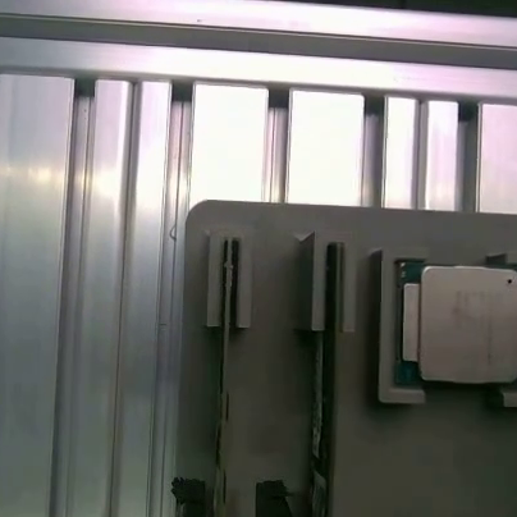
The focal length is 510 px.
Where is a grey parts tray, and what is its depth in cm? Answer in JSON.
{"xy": [472, 465], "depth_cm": 19.5}
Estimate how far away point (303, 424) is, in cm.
19.4
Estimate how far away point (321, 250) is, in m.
0.176
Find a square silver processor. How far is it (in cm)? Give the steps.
Position in the image: (470, 302)
Edge pixels: (469, 266), (469, 383)
Size in the image = 383 − 266 = 117 px
Physical size ≈ 4.3 cm
Distance = focal length × physical size / size in the image = 510 × 4.3 / 117 = 18.7 cm
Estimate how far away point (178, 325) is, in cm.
20.3
